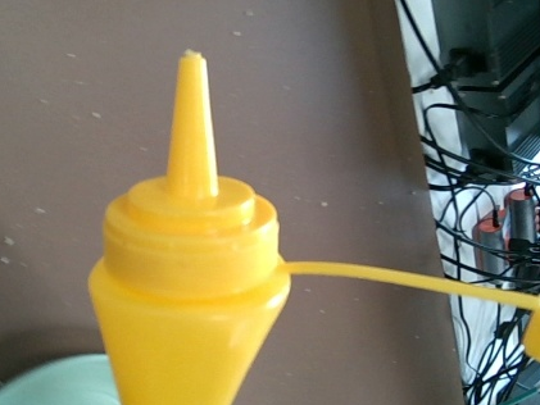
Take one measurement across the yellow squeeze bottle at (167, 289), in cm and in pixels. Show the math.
Actual size: about 4.0 cm
Edge pixels: (101, 260), (266, 334)
Size in the image = sqrt((266 - 101)^2 + (334 - 260)^2) = 181 px
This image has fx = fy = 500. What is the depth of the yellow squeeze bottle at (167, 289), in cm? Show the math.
Depth = focal length * actual size / size in the image = 500 * 4.0 / 181 = 11.0 cm
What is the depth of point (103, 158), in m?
0.333
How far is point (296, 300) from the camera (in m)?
0.479
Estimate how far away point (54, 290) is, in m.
0.335
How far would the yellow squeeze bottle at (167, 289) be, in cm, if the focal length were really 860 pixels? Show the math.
Depth = focal length * actual size / size in the image = 860 * 4.0 / 181 = 19.0 cm
